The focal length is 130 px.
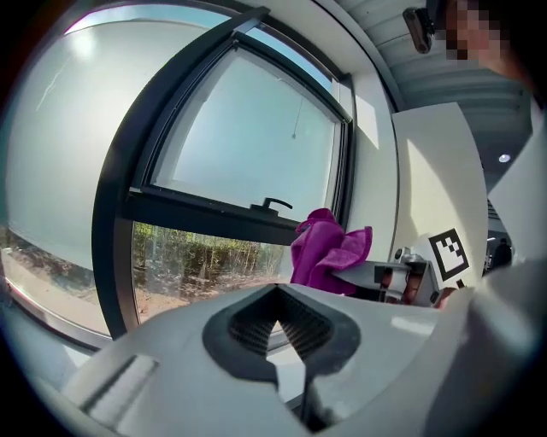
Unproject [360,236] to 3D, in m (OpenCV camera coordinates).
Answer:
(0.109, 0.023, 0.143)

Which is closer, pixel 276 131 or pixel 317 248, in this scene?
pixel 317 248

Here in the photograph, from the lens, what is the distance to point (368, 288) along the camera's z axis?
124mm

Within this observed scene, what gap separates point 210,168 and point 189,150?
0.335 ft

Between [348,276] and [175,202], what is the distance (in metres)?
0.445

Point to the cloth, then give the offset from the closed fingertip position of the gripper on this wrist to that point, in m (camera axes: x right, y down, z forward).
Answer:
(324, 251), offset (0.059, -0.010, 0.051)

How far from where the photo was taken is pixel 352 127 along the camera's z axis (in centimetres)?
67.7

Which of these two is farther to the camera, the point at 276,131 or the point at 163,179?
the point at 276,131

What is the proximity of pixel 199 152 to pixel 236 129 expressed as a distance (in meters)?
0.175

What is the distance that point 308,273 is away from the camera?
0.158 meters

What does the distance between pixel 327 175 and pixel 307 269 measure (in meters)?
0.722

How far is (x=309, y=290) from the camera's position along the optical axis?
3.59 inches

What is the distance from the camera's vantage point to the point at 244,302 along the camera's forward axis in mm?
73

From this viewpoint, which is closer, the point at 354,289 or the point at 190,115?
the point at 354,289

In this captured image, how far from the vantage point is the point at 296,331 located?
0.258 feet

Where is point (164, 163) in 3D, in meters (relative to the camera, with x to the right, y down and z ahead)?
(-0.362, -0.185, 0.333)

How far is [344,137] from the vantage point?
691 millimetres

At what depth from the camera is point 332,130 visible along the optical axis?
734 mm
